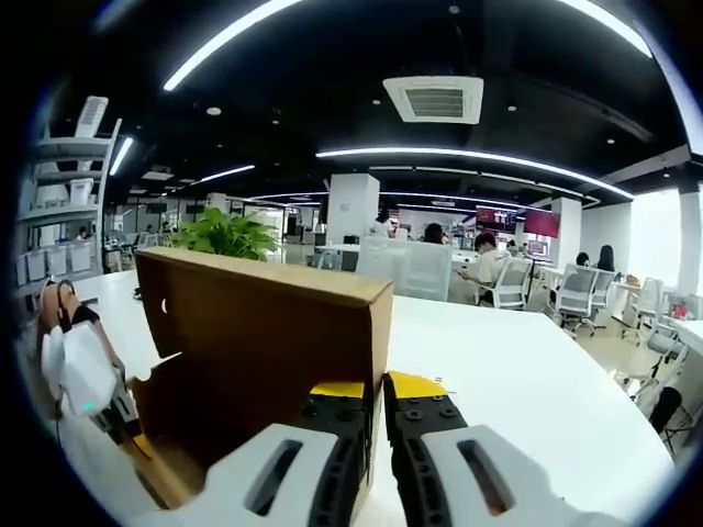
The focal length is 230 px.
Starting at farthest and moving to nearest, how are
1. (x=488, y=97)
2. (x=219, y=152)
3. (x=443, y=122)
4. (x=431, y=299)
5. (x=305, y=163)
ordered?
(x=305, y=163)
(x=219, y=152)
(x=443, y=122)
(x=488, y=97)
(x=431, y=299)

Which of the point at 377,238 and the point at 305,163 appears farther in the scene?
the point at 305,163

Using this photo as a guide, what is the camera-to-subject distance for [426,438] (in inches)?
2.17

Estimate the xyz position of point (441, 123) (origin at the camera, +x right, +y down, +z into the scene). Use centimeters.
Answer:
(100.3, -198.4, 261.4)

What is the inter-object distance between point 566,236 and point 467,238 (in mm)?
2431

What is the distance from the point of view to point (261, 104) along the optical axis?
2197 mm

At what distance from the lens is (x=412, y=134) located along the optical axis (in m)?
3.066

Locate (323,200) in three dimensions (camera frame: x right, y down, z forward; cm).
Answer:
(-97.5, -148.9, 488.3)

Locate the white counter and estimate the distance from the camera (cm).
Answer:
(516,384), 36.6 cm

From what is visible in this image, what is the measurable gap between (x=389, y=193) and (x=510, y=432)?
5123mm

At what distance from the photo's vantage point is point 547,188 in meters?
3.874

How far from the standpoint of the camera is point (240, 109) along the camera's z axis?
2186 mm

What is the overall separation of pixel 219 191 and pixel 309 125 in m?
3.484

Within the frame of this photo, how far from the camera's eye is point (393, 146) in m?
3.569

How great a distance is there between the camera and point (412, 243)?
1.111m

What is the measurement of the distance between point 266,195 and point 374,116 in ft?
10.687

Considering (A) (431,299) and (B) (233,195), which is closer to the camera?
(A) (431,299)

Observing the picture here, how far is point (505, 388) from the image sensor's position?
361 millimetres
